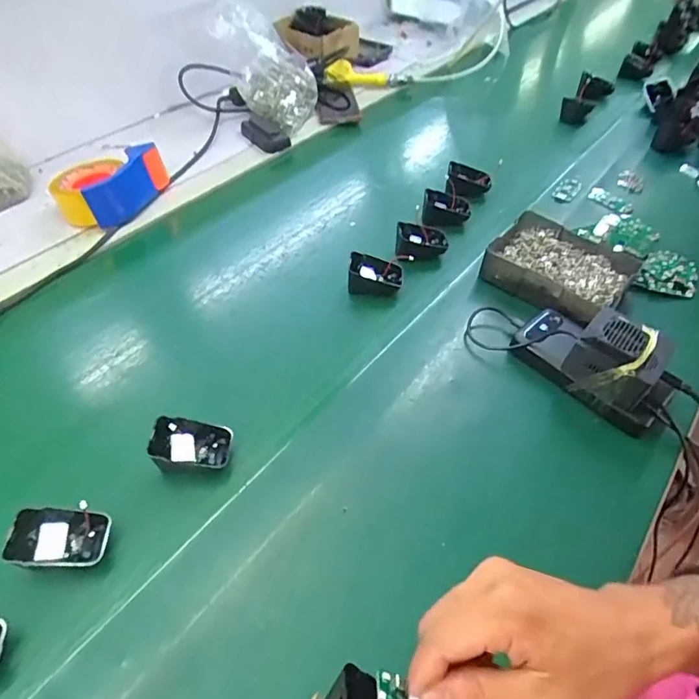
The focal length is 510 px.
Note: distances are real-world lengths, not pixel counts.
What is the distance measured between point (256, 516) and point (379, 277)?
328 mm

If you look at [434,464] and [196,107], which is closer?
[434,464]

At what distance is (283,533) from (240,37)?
0.83 meters

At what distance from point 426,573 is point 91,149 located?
2.772 feet

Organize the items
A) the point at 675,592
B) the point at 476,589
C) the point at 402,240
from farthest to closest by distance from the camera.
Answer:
1. the point at 402,240
2. the point at 675,592
3. the point at 476,589

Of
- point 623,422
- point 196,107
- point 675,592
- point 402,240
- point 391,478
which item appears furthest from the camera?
point 196,107

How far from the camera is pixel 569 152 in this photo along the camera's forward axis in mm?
1037

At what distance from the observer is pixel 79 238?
701 mm

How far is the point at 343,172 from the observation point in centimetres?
98.5

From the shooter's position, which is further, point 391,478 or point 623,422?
point 623,422

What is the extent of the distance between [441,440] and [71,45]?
3.040 feet

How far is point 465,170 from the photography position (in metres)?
0.78

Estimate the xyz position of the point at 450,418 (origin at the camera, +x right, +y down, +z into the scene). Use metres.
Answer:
(0.098, 0.067, 0.491)

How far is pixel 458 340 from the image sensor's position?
0.57 meters

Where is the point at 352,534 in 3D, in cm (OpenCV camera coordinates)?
(0.2, 15.7, 42.9)

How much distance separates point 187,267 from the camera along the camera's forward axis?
0.86 m

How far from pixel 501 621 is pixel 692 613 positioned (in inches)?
4.60

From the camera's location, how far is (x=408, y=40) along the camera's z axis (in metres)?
1.36

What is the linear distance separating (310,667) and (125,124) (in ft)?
3.23

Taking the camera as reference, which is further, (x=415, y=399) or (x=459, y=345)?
(x=459, y=345)

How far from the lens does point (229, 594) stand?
0.39m

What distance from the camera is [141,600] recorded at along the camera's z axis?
38.6cm

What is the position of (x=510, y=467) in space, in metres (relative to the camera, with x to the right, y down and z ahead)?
(0.147, 0.107, 0.464)
